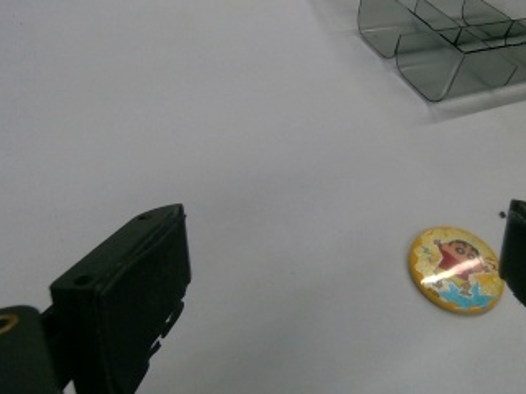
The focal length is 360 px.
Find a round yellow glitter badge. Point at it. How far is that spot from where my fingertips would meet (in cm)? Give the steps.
Where the fingertips would meet: at (337, 220), depth ~ 11.4 cm
Round yellow glitter badge: at (454, 261), depth ~ 16.9 cm
Ahead = object depth - fingertip depth = 16.9 - 11.4 = 5.5 cm
Right of the fingertips ~ 6.0 cm
Down from the fingertips ~ 2.3 cm
Total distance = sqrt(ahead**2 + right**2 + down**2) = sqrt(5.5**2 + 6.0**2 + 2.3**2) = 8.5 cm
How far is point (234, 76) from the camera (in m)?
0.255
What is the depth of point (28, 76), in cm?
23.3
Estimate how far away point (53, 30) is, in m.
0.270
